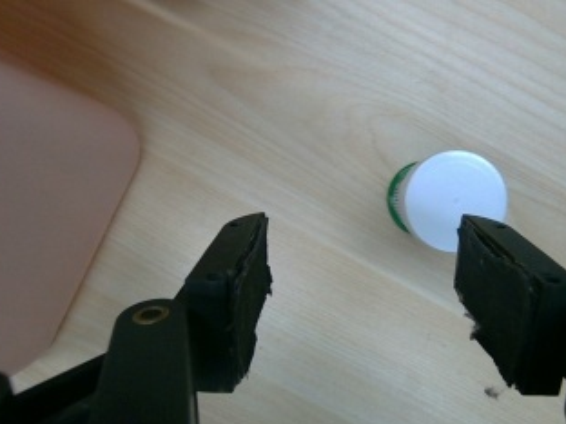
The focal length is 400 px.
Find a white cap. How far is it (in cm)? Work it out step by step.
Location: (452, 185)
Edges: (406, 227), (493, 168)
Size in the image = sqrt((493 - 406)^2 + (227 - 168)^2) = 105 px
Actual size ≈ 4.0 cm
Distance = focal length * actual size / size in the image = 400 * 4.0 / 105 = 15.2 cm
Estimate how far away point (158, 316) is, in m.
0.07
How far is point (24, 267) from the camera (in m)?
0.15
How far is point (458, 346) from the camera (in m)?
0.21
